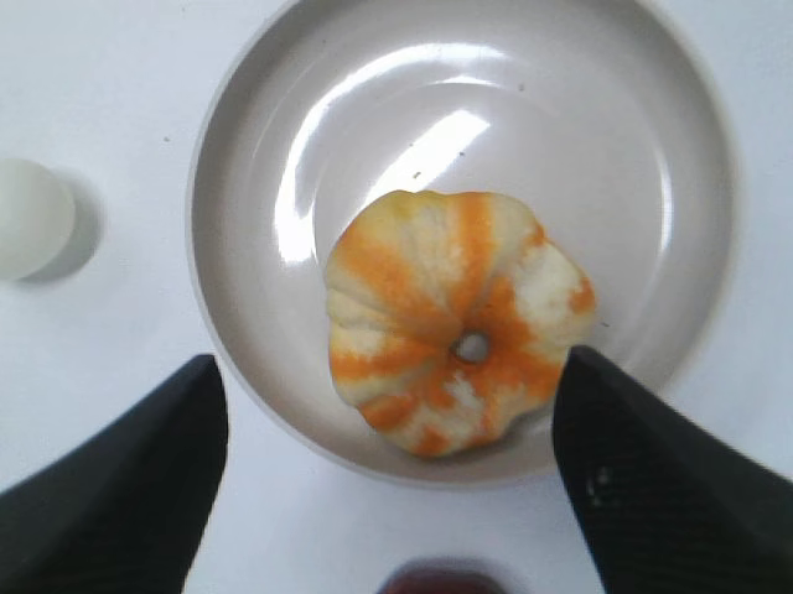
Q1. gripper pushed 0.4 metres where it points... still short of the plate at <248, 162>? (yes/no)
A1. no

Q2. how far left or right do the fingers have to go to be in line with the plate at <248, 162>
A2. left: 0.06 metres

